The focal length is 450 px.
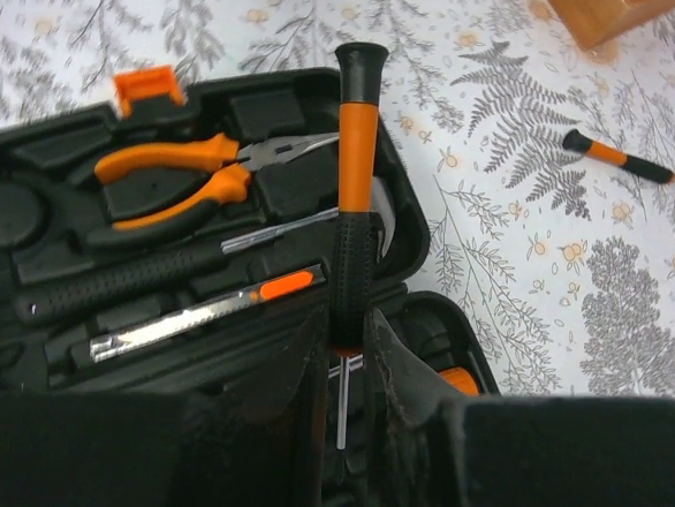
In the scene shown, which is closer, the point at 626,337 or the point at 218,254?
the point at 218,254

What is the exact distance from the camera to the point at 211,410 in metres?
0.037

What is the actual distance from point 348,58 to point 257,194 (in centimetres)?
15.0

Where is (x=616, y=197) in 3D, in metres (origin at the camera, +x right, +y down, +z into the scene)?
(0.216, -0.043, 0.342)

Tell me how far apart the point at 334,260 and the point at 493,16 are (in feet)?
1.056

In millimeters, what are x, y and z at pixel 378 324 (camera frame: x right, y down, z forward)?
(11, 20, 125)

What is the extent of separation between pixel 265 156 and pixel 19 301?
0.149 meters

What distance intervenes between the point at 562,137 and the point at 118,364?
34.1 centimetres

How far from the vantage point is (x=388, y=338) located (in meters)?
0.113

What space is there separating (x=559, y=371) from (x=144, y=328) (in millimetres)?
258

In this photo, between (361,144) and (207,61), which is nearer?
(361,144)

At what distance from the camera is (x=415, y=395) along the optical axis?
0.077 meters

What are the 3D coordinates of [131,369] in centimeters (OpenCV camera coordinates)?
(-10.0, 5.7, 22.0)

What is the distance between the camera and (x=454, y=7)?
35.8cm

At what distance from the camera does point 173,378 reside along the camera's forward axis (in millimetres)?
222

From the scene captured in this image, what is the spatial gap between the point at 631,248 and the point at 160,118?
33.8 cm

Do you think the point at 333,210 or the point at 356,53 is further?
the point at 333,210

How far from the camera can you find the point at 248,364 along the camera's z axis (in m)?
0.232

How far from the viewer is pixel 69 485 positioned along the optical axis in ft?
0.098

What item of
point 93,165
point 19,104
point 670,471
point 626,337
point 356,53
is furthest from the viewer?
point 626,337

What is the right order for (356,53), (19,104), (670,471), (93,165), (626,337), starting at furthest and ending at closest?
1. (626,337)
2. (19,104)
3. (93,165)
4. (356,53)
5. (670,471)

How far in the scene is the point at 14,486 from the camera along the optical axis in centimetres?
3.0

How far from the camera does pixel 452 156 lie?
0.322 m
